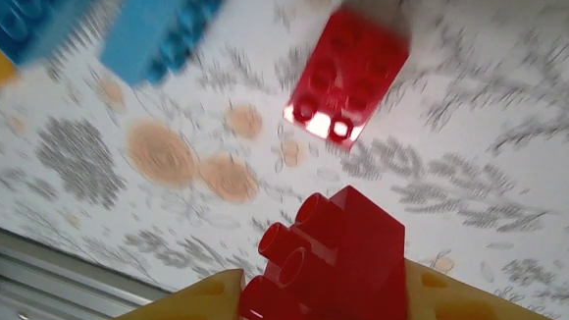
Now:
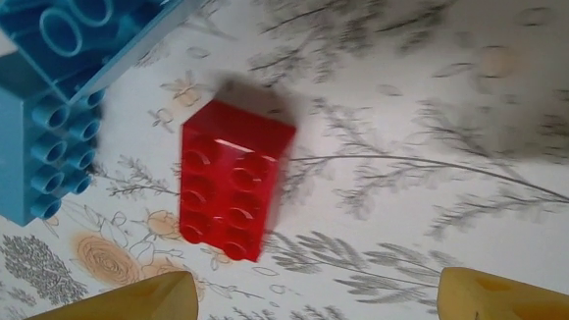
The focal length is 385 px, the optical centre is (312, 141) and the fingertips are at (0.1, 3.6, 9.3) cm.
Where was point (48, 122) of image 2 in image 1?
out of view
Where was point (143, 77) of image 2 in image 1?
out of view
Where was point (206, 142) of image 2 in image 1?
[352, 32]
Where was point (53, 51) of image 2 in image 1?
out of view
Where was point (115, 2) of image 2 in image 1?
out of view
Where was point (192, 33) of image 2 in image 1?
out of view
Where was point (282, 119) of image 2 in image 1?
[400, 32]
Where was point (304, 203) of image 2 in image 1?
[390, 112]
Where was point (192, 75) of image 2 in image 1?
out of view
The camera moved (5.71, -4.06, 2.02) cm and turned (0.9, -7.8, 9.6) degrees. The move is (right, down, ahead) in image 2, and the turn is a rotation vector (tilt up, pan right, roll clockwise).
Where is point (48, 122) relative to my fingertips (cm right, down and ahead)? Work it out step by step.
In image 1: out of view, so can't triangulate
Estimated depth ~ 11.8 cm
Right of the camera = (x - centre x) * depth / focal length = (48 - 312) * 11.8 / 385 = -8.1 cm
Down from the camera = (y - centre y) * depth / focal length = (122 - 141) * 11.8 / 385 = -0.6 cm
From the fingertips = (right, down, depth) - fingertips = (-8.1, -0.6, 11.8) - (0.1, 3.6, 9.3) = (-8.2, -4.2, 2.5) cm
If I closed now, would that point be between the fingertips? no
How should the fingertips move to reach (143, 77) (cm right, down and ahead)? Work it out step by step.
In image 1: out of view, so can't triangulate
Estimated depth ~ 13.3 cm
Right of the camera = (x - centre x) * depth / focal length = (143 - 312) * 13.3 / 385 = -5.8 cm
Down from the camera = (y - centre y) * depth / focal length = (77 - 141) * 13.3 / 385 = -2.2 cm
From the fingertips = (right, down, depth) - fingertips = (-5.8, -2.2, 13.3) - (0.1, 3.6, 9.3) = (-5.9, -5.8, 4.0) cm
If I closed now, would that point be between the fingertips? no
